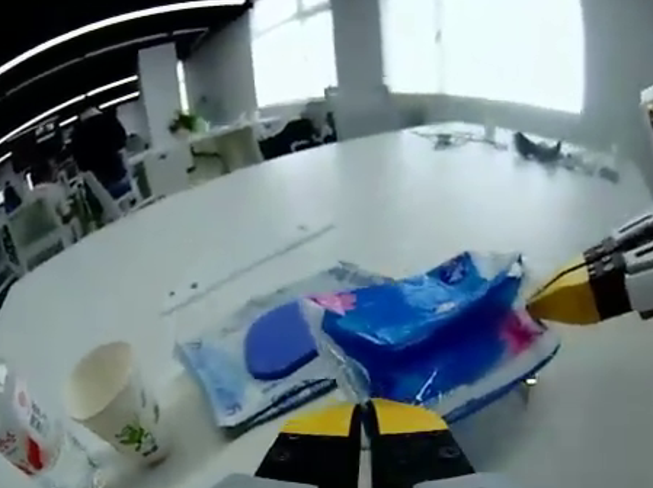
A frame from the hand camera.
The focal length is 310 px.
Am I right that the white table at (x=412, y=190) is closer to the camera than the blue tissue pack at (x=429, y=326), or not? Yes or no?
No.
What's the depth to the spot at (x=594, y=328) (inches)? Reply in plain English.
Seen from the camera, the spot at (x=594, y=328) lies at a depth of 8.8 in.
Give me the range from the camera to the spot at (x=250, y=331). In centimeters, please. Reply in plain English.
Along the camera's viewing axis, the spot at (x=250, y=331) is 28.2 cm out.
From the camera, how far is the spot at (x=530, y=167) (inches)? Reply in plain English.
The spot at (x=530, y=167) sits 29.6 in from the camera.
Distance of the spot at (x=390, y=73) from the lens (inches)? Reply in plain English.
The range from the camera to the spot at (x=390, y=73) is 97.7 in.
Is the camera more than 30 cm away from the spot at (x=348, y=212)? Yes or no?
Yes.
